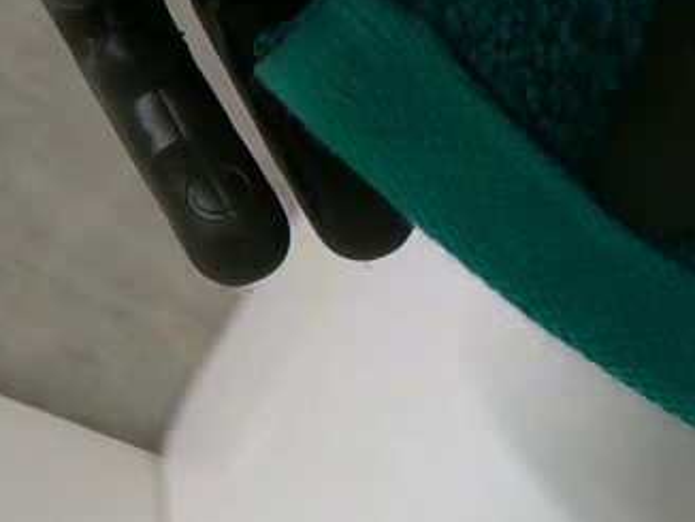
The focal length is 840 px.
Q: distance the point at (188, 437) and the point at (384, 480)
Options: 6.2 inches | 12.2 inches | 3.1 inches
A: 12.2 inches
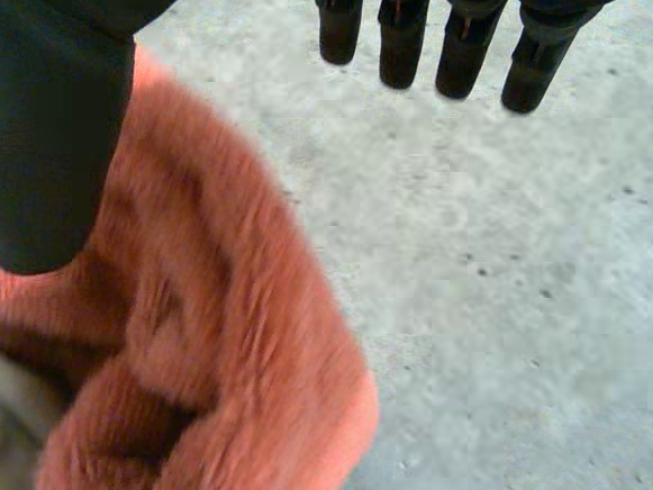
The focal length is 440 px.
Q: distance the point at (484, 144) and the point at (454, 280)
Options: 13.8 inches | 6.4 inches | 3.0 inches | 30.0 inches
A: 6.4 inches
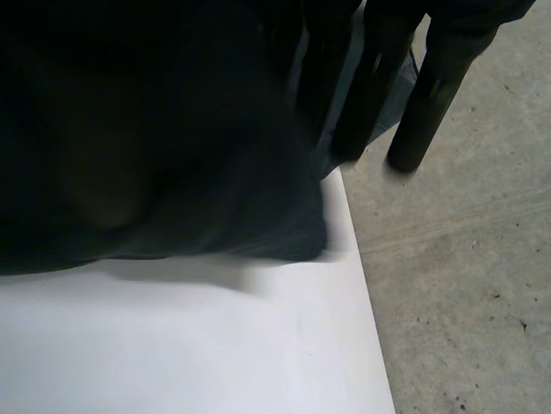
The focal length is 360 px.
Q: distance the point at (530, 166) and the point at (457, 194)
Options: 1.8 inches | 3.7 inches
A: 3.7 inches
